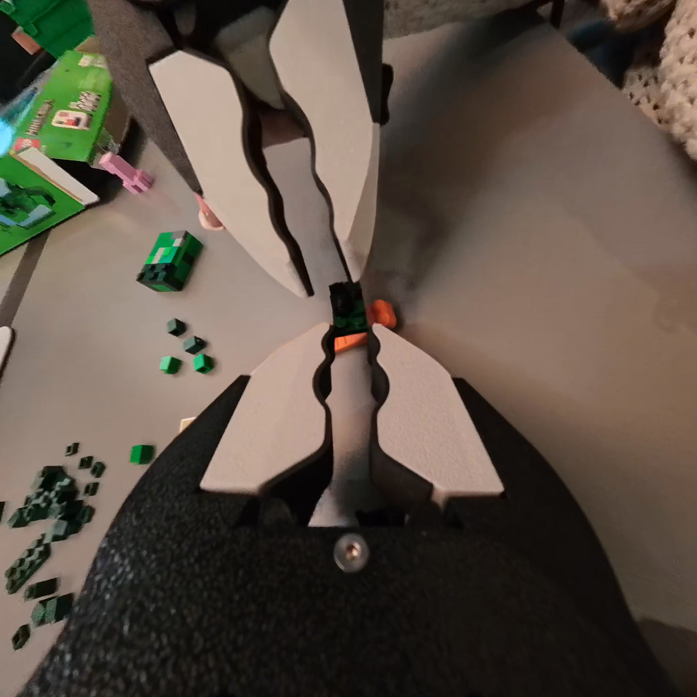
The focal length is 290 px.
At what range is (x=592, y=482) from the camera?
4.17 inches

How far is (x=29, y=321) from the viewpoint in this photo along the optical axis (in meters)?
0.318

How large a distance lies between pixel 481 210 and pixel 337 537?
0.176 meters

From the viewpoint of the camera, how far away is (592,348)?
4.76 inches

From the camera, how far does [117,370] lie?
0.231m

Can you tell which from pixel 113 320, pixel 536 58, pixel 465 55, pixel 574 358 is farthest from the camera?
pixel 113 320

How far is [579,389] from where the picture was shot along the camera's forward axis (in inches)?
4.63

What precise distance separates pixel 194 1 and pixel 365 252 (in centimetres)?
9.4

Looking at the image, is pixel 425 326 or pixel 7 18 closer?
pixel 425 326

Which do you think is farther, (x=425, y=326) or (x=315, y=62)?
(x=425, y=326)

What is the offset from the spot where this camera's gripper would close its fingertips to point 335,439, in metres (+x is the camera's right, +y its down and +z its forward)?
(-0.006, 0.055, 0.003)

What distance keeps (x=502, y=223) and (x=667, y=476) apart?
12.7 cm

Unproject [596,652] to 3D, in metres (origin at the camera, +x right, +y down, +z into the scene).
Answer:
(0.034, 0.041, 0.040)

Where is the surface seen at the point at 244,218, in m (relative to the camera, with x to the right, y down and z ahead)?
(-0.041, -0.051, 0.114)

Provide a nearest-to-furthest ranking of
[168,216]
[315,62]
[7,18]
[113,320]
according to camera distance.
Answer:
[315,62] < [113,320] < [168,216] < [7,18]

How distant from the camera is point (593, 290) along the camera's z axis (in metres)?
0.129

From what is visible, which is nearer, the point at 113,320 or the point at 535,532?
the point at 535,532

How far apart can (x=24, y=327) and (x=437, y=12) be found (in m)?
0.466

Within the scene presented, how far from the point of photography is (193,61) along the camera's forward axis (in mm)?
98

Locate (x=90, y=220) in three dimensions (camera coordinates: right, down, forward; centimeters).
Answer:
(-31.3, -15.6, 35.6)

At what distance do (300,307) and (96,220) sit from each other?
34.1cm

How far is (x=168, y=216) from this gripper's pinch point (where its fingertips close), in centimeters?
26.3

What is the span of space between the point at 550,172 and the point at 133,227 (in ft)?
1.222

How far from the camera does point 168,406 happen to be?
0.197 meters

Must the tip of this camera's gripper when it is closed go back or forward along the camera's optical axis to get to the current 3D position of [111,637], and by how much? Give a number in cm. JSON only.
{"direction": "back", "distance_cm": 10.3}

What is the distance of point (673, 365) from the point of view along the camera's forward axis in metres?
0.110

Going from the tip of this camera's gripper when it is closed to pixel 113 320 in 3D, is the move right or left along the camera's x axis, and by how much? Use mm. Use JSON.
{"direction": "left", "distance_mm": 208}
